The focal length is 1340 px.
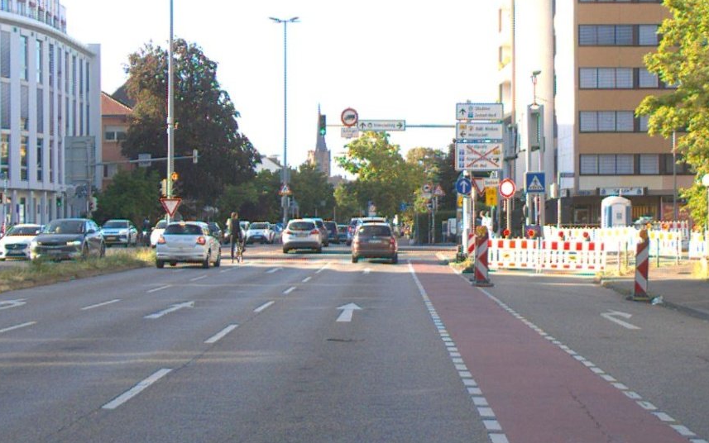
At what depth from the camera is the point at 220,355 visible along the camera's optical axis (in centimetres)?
1536

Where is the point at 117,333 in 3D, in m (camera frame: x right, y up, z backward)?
(-3.21, -1.45, -18.20)

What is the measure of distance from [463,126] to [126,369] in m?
41.5

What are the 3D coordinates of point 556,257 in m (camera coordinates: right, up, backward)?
(6.53, -1.12, -43.20)

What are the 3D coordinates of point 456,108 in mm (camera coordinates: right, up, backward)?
(4116, 4350, -53998)

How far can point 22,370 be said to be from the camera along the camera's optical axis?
1373cm

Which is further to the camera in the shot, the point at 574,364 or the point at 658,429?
the point at 574,364

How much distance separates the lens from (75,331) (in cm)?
1864

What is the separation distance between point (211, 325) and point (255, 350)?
12.7 feet

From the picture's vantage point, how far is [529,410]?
36.1 feet

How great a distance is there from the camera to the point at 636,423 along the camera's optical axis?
34.2 feet

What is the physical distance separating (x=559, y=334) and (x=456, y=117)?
3583cm

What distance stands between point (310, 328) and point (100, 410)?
8567mm

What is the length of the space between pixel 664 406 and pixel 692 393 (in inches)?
36.8

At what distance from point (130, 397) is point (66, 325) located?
27.5 ft

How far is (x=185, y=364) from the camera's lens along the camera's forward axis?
14350mm

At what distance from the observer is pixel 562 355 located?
15724mm

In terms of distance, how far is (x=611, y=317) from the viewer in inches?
896

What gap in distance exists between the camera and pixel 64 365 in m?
14.3
